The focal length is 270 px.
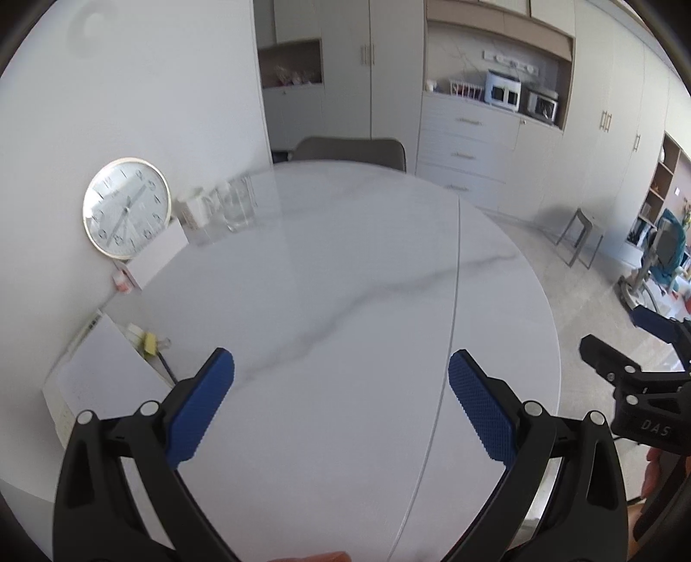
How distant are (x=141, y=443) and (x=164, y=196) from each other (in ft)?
2.24

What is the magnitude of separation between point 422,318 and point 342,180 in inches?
22.14

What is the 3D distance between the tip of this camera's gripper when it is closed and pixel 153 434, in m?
0.10

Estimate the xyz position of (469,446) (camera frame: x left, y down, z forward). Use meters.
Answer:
(-0.177, 0.226, 0.282)

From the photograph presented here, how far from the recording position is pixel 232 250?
0.58m

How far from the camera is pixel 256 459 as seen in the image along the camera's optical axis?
282mm

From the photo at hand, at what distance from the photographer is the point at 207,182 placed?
2.531ft

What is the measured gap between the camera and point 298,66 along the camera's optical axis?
172.9cm

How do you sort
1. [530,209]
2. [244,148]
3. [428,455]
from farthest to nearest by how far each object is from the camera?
1. [530,209]
2. [244,148]
3. [428,455]

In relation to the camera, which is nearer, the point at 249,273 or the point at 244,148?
the point at 249,273

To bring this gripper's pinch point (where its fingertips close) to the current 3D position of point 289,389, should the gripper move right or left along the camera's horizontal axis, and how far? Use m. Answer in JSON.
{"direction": "left", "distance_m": 0.074}

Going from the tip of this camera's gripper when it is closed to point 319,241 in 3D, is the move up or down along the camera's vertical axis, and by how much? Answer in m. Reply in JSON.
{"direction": "up", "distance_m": 0.127}

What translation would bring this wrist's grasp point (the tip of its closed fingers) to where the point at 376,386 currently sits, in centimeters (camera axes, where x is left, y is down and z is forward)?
(-5.3, 11.5, 23.0)

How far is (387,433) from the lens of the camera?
30.9cm

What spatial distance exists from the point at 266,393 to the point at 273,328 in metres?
0.12

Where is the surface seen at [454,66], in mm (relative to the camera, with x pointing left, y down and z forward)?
(-900, -1705, 1433)

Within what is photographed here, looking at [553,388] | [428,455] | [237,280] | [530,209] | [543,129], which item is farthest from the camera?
[530,209]

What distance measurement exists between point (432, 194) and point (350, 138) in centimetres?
42.3

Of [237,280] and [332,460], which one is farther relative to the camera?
[237,280]

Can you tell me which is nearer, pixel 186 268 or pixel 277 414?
pixel 277 414

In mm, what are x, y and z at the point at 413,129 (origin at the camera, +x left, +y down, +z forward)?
(-578, -1197, 1782)

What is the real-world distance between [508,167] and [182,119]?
2175 mm

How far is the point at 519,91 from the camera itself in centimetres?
121.4

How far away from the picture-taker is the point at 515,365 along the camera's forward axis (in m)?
0.36

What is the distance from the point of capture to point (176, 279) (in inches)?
20.64

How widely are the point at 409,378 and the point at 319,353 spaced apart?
143 millimetres

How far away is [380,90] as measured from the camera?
1.62m
